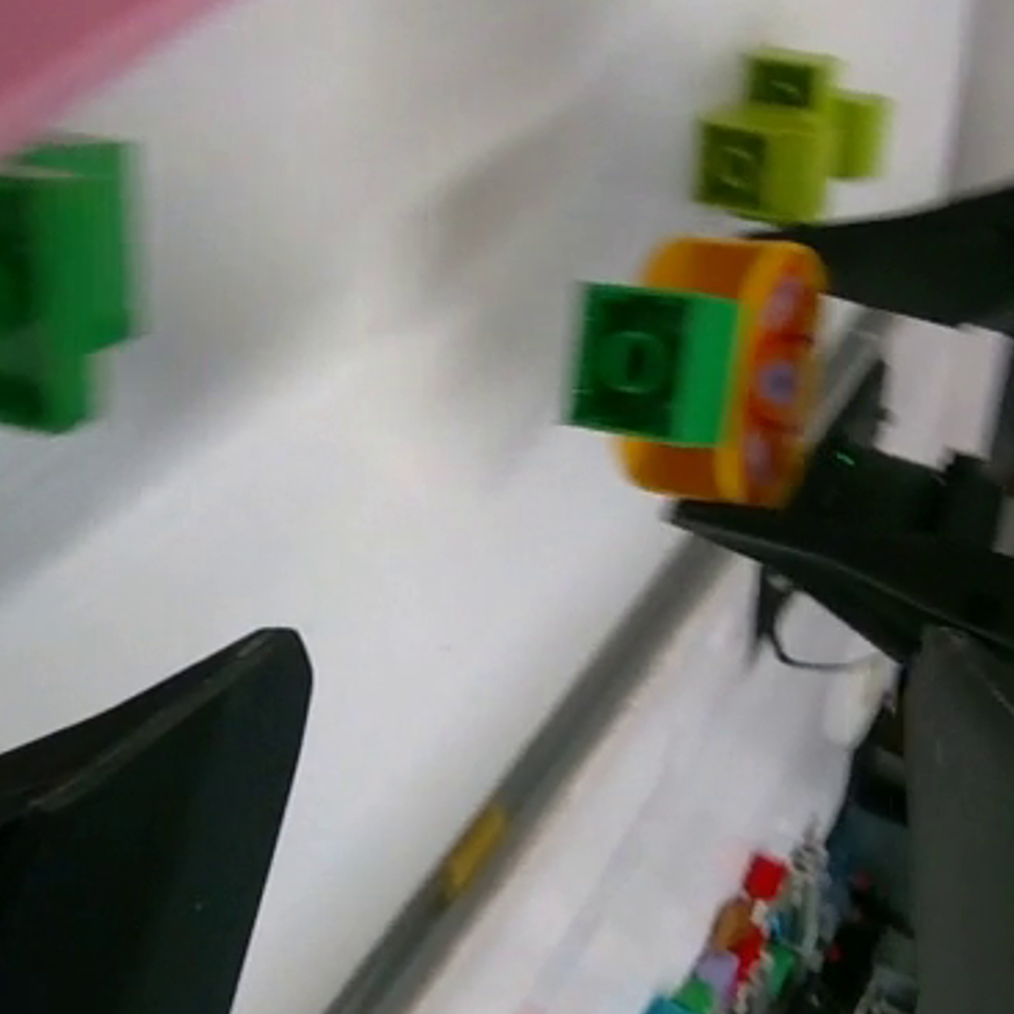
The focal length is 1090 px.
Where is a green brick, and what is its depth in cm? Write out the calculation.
Location: (656, 349)
Edges: (575, 354), (731, 374)
Span in pixels = sqrt((731 - 575)^2 + (374 - 354)^2) = 157 px
Real span: about 3.4 cm
Depth = focal length * real span / span in pixels = 1090 * 3.4 / 157 = 23.6 cm
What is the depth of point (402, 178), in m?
0.27
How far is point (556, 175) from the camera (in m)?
0.32
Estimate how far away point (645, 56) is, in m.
0.35
